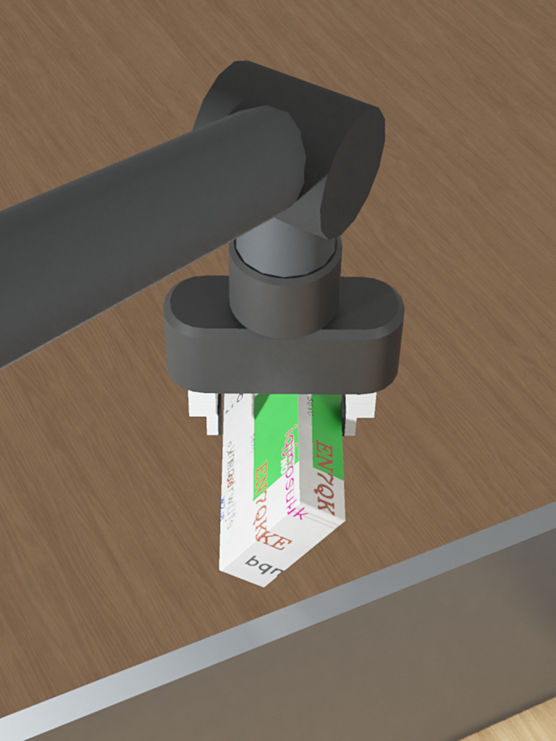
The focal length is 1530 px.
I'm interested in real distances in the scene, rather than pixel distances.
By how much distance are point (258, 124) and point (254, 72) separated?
0.190ft

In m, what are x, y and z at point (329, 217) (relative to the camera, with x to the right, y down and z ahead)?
(0.028, -0.082, 0.823)

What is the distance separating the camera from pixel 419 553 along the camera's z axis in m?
2.552

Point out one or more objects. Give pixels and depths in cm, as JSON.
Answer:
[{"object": "box", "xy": [279, 480], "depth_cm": 97.4}]

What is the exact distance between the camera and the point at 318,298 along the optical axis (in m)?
0.892

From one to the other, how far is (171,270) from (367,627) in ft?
1.274

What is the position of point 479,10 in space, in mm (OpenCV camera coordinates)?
(512, -914, 3890)

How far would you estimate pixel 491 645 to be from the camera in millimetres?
1113

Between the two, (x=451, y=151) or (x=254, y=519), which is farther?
(x=451, y=151)

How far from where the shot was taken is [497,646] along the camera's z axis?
1.119 meters

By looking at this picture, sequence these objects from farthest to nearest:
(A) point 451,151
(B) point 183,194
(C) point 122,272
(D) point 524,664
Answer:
(A) point 451,151, (D) point 524,664, (B) point 183,194, (C) point 122,272

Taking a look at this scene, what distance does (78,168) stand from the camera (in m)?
3.287

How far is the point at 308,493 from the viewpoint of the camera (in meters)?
0.950

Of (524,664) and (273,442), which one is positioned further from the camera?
(524,664)

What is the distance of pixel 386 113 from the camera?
11.540 feet

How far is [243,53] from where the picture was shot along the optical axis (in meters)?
3.668

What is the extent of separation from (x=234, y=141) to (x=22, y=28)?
3.075m

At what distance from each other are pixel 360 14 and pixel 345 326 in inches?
119.95
